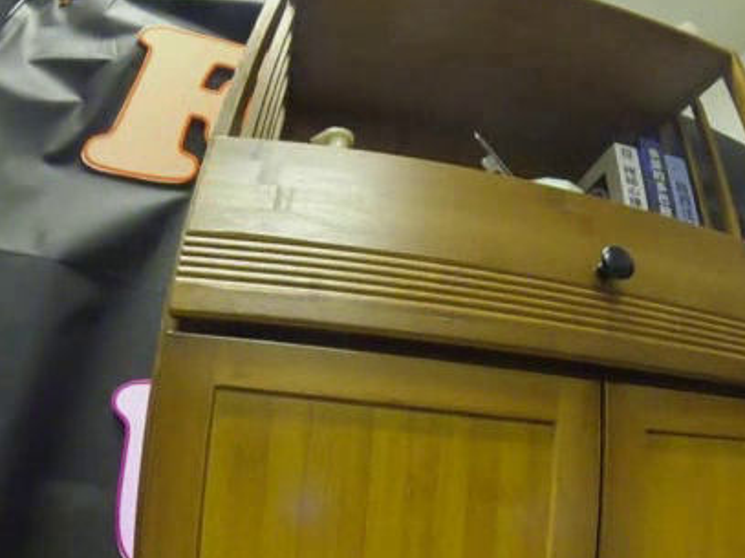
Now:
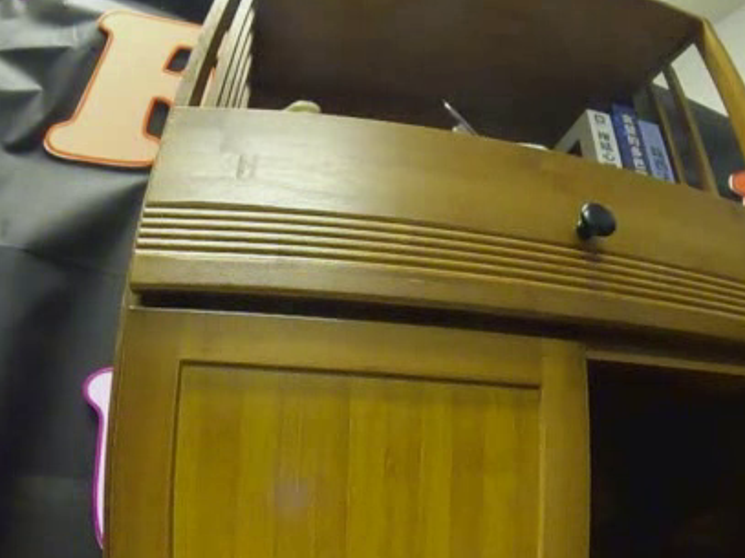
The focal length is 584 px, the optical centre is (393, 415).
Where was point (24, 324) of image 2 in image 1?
[56, 334]
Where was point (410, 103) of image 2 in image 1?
[441, 129]
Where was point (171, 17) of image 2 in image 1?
[209, 34]
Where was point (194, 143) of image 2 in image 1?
[233, 173]
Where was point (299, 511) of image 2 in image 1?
[320, 533]
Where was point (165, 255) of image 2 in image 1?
[204, 283]
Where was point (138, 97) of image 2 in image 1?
[175, 114]
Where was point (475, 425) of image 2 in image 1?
[490, 457]
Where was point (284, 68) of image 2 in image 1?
[319, 89]
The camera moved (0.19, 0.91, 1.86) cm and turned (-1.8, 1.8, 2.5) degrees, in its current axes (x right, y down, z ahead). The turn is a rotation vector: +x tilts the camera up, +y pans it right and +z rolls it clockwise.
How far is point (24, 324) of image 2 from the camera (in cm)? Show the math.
Match in image 1: (56, 334)
Lens distortion: too large to triangulate
Depth ≈ 58.9 cm
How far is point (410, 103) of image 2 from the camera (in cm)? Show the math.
Match in image 1: (441, 129)
Lens distortion: too large to triangulate
Depth ≈ 79.4 cm
